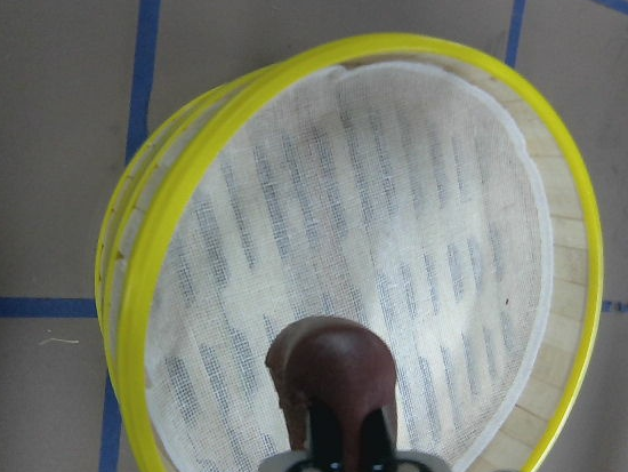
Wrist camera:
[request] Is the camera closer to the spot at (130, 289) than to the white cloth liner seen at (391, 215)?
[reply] Yes
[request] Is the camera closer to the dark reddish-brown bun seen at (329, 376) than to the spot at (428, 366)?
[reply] Yes
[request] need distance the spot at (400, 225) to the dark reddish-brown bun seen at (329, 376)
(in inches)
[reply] 5.0 in or so.
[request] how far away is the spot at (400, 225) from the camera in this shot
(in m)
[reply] Approximately 0.255 m.
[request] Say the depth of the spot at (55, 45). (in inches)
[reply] Its depth is about 9.8 in.
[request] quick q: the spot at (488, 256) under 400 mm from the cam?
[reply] Yes
